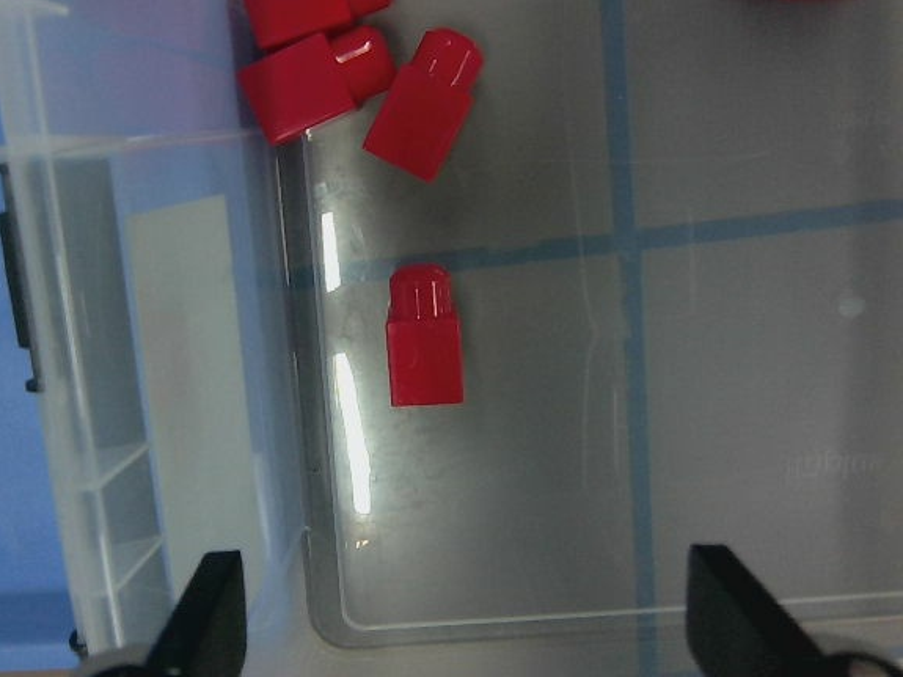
Planning a pinch grasp on the lone block: how wide is it?
Answer:
3.1 cm
Work out how long the lone block is.
Answer:
5.8 cm
